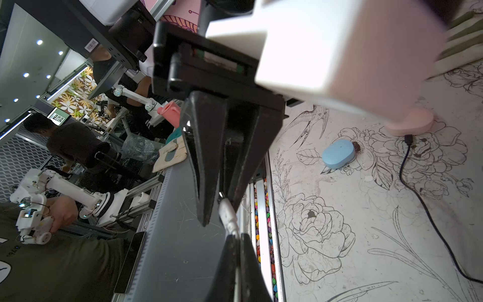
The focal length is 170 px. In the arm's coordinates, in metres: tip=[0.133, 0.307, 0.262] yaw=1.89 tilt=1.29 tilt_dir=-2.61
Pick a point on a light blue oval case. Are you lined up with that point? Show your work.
Light blue oval case: at (339, 153)
Going straight down, the gripper lands at: (340, 292)
Gap right in the image: about 0.076 m
Gap up in the image: about 0.188 m
Image right, in the arm's axes = (cos(yaw), sin(yaw)) = (cos(1.89), sin(1.89)) = (-0.314, 0.949)
Image up, in the arm's axes = (-sin(yaw), cos(yaw)) = (-0.949, -0.314)
Move = gap right * image right + gap up * image up = 0.076 * (-0.314, 0.949) + 0.188 * (-0.949, -0.314) = (-0.202, 0.013) m
New position = tip + move = (0.133, 0.307) + (-0.202, 0.013) = (-0.069, 0.320) m
Distance to move = sqrt((-0.202)^2 + 0.013^2) = 0.202 m
Lined up (within 0.02 m)? 0.202 >= 0.02, so no
